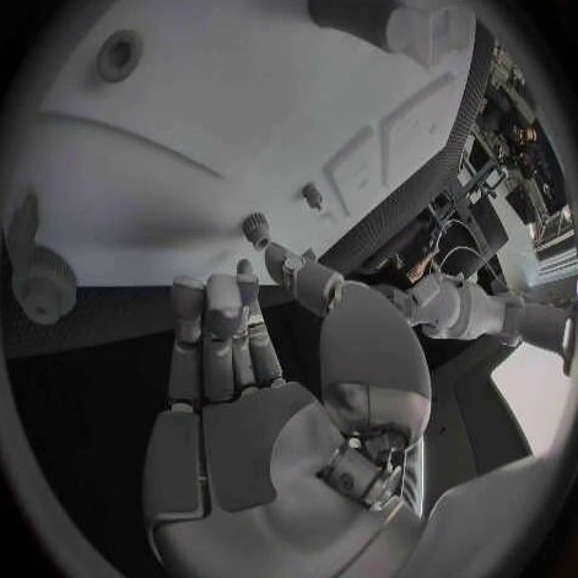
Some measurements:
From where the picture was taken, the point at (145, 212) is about 2.9 inches away.
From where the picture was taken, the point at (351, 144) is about 4.4 inches away.
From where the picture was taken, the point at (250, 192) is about 4.4 inches away.
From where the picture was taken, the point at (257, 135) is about 2.8 inches away.
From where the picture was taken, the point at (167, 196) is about 3.0 inches away.
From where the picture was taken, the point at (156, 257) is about 4.1 inches away.
